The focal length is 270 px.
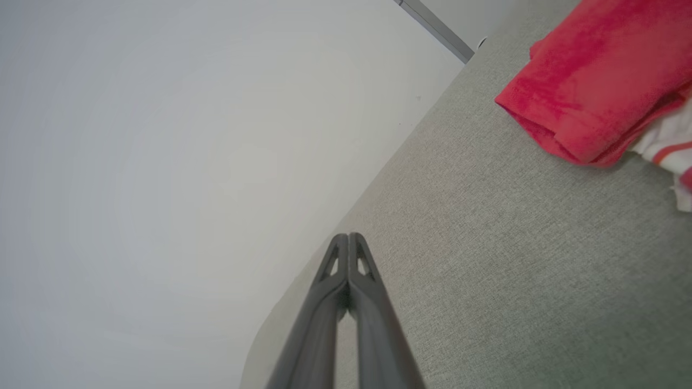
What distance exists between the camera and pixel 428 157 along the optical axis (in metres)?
0.312

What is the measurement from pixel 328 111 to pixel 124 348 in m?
0.869

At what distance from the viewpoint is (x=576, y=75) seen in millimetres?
164

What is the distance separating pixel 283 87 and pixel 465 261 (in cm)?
48.6

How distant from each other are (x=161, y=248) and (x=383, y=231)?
23.26 inches

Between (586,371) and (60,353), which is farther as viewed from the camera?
(60,353)

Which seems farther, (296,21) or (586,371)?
(296,21)

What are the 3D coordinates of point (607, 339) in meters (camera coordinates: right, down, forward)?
(0.122, 0.069, 0.119)

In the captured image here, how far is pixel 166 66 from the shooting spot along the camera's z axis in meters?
0.495

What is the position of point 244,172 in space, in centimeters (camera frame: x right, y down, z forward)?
(-22.7, -4.6, 59.6)

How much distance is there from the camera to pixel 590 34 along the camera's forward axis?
0.515 ft

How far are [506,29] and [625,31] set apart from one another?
0.208 meters

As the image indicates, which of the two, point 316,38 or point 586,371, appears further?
point 316,38

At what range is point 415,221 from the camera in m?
0.274

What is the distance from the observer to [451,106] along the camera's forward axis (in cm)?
33.3

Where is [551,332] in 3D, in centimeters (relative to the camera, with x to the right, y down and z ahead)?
(10.9, 7.5, 13.9)

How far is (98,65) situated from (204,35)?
20.4 cm

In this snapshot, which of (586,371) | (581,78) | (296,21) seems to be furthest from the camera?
(296,21)

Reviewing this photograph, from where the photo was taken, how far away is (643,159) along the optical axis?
13.4 centimetres

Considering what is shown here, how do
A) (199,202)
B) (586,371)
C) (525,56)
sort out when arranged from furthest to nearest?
(199,202) → (525,56) → (586,371)

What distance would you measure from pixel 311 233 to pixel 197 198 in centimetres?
27.5

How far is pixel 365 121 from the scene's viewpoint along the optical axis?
0.591 m

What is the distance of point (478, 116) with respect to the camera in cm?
27.0
